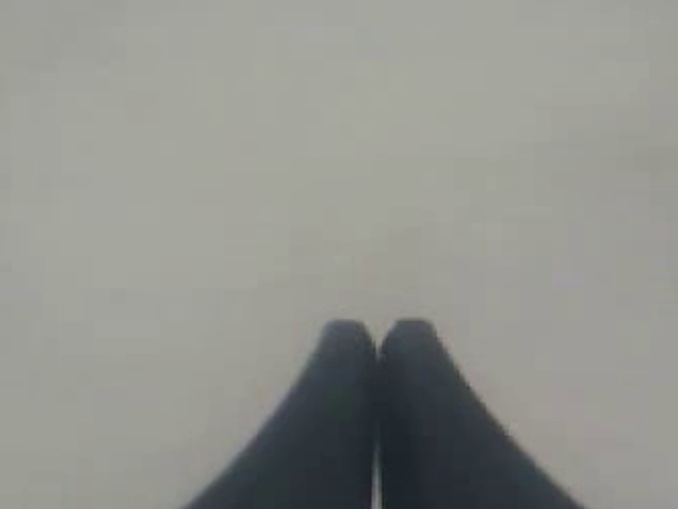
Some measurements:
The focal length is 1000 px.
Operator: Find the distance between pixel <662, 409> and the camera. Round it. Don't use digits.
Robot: fourteen inches
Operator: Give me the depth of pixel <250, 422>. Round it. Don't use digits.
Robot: fourteen inches
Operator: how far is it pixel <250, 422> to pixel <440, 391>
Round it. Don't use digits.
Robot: ten inches
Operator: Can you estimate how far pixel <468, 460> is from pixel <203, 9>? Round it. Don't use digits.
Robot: twenty-two inches
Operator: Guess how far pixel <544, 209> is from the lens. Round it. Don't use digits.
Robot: eighteen inches
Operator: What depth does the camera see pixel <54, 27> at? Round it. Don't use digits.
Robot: twenty-three inches
